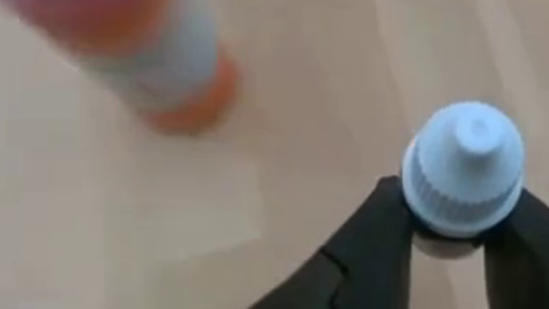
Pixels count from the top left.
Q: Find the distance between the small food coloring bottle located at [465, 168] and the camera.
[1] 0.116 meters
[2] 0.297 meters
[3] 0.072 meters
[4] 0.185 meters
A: [3]
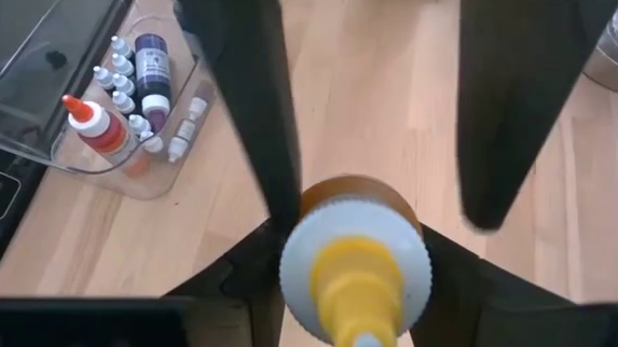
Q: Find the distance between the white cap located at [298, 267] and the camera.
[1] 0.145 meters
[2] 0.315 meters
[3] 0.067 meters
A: [3]
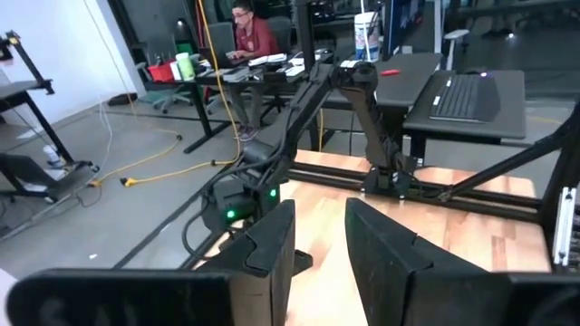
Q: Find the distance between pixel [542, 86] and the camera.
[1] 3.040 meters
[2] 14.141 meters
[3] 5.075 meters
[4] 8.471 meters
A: [1]
